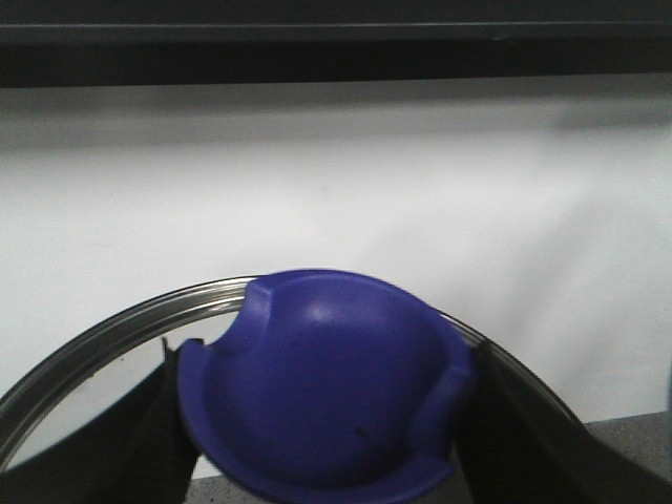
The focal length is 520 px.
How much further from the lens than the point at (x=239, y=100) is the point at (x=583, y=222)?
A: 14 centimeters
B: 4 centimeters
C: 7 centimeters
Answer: C: 7 centimeters
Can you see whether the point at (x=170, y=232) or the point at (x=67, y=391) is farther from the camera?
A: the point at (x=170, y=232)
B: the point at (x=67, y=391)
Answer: A: the point at (x=170, y=232)
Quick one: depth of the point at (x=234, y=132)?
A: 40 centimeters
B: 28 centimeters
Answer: B: 28 centimeters
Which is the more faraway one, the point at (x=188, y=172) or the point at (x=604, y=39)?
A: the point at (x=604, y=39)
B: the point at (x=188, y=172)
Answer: B: the point at (x=188, y=172)
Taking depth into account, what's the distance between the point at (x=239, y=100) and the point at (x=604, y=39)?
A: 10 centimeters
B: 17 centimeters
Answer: B: 17 centimeters
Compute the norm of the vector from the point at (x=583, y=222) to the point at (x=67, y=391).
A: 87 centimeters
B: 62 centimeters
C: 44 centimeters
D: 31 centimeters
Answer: D: 31 centimeters
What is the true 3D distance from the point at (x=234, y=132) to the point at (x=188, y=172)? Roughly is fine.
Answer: 3 centimeters
